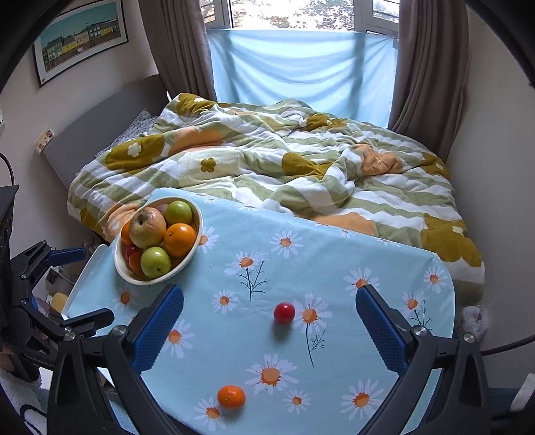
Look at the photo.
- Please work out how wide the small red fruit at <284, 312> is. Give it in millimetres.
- about 28 mm
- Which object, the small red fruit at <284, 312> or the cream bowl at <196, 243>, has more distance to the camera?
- the cream bowl
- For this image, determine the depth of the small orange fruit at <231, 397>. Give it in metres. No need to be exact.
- about 0.18 m
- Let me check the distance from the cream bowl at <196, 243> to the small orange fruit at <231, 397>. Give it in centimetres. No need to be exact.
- about 24 cm
